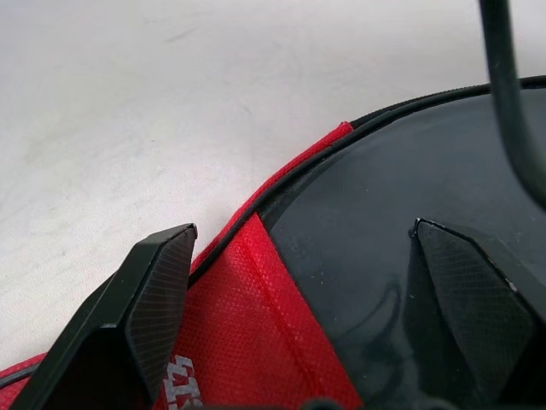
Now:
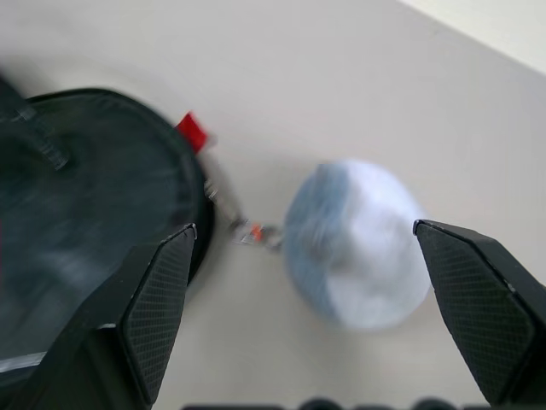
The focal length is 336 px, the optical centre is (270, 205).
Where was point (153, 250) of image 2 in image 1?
on the gripper
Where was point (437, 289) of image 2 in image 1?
on the gripper
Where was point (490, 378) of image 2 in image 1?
on the gripper
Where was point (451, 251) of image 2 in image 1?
on the gripper
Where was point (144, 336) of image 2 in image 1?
on the gripper
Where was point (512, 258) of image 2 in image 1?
on the gripper
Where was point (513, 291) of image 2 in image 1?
on the gripper
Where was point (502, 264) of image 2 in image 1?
on the gripper
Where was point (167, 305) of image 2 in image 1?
on the gripper
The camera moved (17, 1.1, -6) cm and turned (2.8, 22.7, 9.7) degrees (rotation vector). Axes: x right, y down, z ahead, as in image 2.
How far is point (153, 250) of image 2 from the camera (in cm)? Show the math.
Same point in image 1: it moves with the camera, so can't triangulate
Depth ≈ 7.7 cm
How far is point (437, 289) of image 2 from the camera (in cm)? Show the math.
Same point in image 1: it moves with the camera, so can't triangulate
Depth ≈ 9.4 cm
